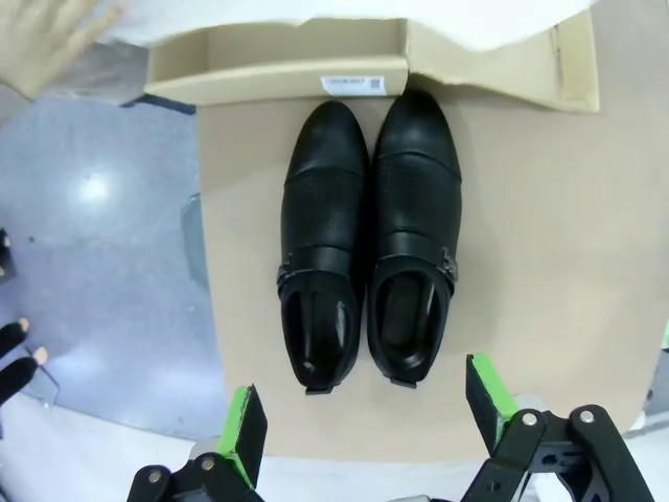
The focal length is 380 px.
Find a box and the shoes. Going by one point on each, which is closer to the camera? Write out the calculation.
Box: pixel (277, 65), depth ≈ 24.2 cm
Shoes: pixel (411, 204), depth ≈ 32.1 cm
Depths: 24.2 < 32.1
Closer: box
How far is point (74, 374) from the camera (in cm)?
163.9
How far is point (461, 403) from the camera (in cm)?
43.5
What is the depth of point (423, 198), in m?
0.322
